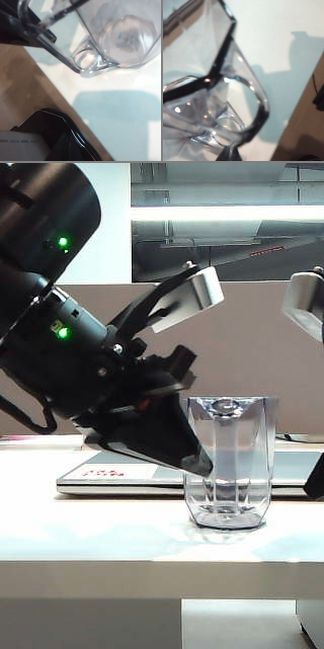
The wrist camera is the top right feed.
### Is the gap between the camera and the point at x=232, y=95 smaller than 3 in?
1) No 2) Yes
1) No

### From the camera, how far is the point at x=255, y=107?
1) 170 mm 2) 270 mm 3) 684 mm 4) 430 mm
1) 170 mm

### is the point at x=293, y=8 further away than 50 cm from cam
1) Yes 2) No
2) No

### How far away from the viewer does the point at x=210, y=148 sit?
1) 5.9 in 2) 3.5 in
1) 5.9 in

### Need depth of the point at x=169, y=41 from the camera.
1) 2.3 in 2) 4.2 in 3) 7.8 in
3) 7.8 in

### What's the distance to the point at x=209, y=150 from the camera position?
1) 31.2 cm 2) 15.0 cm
2) 15.0 cm

